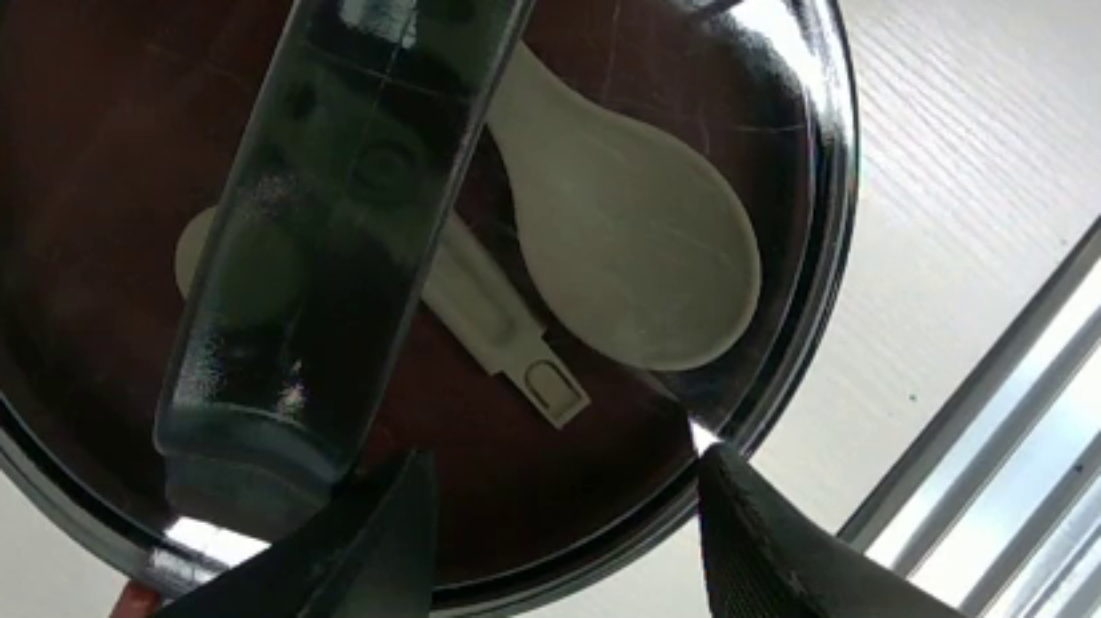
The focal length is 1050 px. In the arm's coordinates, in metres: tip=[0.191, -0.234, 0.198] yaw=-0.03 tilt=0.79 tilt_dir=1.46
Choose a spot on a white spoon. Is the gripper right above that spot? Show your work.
White spoon: pixel (635, 230)
Spot straight below the gripper: (553, 455)
Offset right in the picture ~ 0.012 m
Offset up in the picture ~ 0.034 m
Picture right, in the arm's axes = (cos(yaw), sin(yaw)) = (cos(-0.03), sin(-0.03)) = (1.000, -0.030)
Picture up, in the arm's axes = (-sin(yaw), cos(yaw)) = (0.030, 1.000)
Move = offset right * picture right + offset up * picture up = 0.012 * (1.000, -0.030) + 0.034 * (0.030, 1.000) = (0.013, 0.034) m
New position = tip + move = (0.191, -0.234) + (0.013, 0.034) = (0.204, -0.200) m
Distance to move = sqrt(0.013**2 + 0.034**2) = 0.036 m
Lined up (within 0.02 m)? 0.036 >= 0.02, so no
